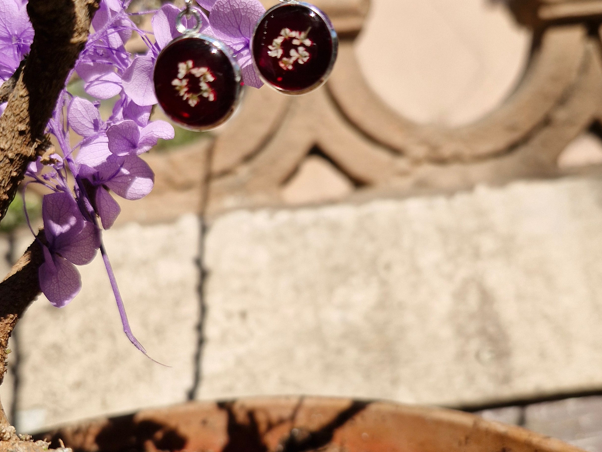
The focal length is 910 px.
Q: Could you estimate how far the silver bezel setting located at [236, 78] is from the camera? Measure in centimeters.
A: Around 13 cm
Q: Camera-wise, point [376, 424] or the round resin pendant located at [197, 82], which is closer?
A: The round resin pendant located at [197, 82]
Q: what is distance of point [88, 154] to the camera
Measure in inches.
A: Around 5 in
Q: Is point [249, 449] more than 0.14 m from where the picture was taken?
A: Yep
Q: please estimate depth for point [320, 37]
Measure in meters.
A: Around 0.13 m
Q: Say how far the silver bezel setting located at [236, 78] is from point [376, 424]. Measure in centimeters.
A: Around 9 cm
